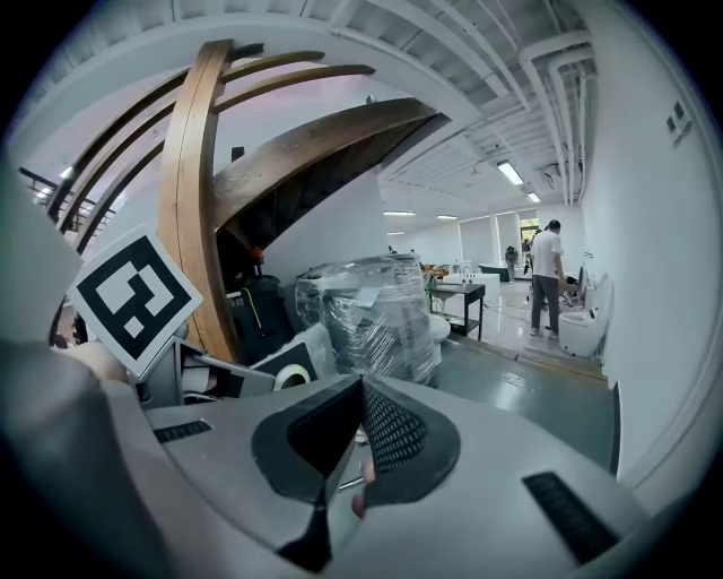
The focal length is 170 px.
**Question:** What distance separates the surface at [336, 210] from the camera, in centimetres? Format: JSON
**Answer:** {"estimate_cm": 194.7}

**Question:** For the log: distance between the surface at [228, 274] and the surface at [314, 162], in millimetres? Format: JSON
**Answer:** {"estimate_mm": 1130}

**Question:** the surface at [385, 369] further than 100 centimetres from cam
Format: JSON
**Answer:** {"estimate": false}

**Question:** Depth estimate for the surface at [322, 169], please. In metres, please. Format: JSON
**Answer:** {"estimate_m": 0.995}

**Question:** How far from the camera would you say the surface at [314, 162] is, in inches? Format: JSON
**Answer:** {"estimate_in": 25.5}

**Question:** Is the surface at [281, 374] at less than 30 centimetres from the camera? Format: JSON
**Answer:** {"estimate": true}

